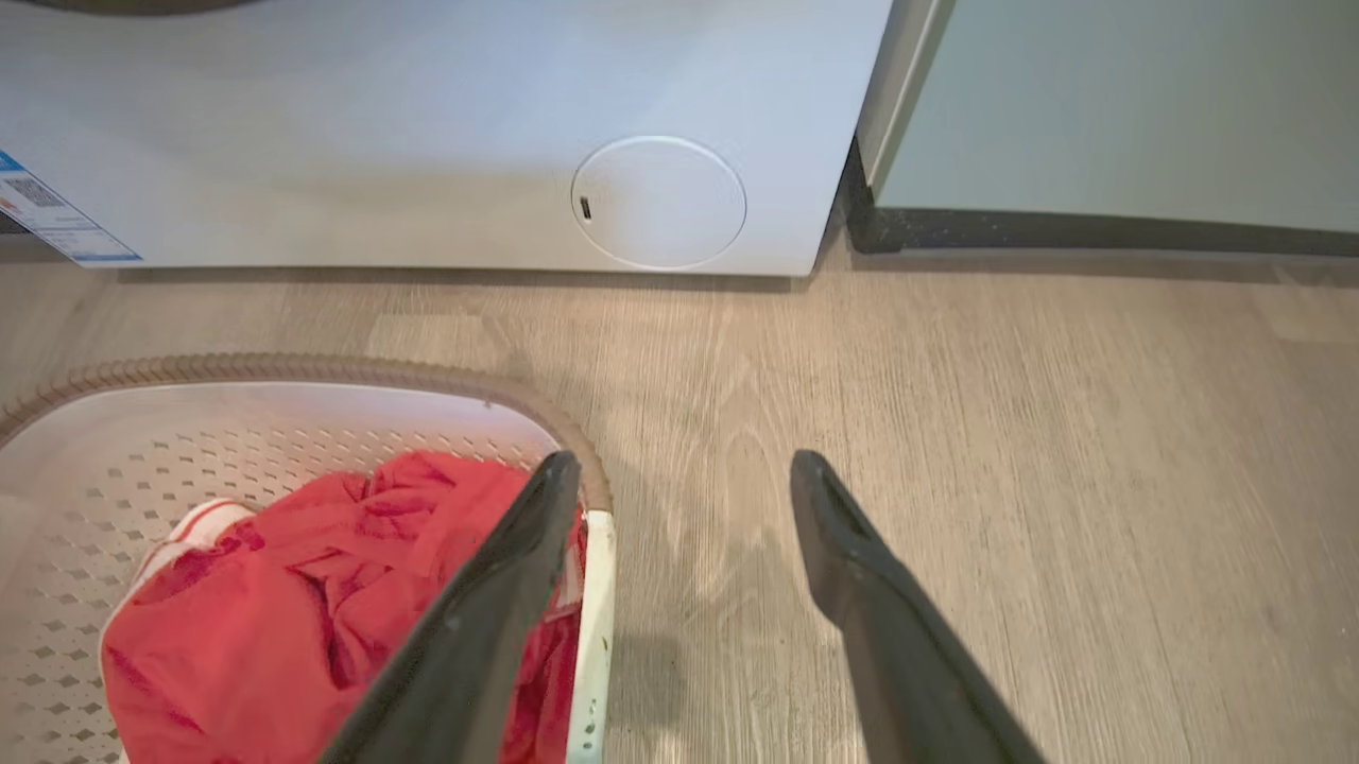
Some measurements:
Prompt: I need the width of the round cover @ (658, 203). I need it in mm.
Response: 107 millimetres

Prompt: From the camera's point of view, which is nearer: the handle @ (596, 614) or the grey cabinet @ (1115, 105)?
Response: the handle

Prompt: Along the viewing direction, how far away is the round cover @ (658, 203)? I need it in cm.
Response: 32.5 centimetres

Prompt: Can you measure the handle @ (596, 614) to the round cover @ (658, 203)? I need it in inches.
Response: 9.6 inches

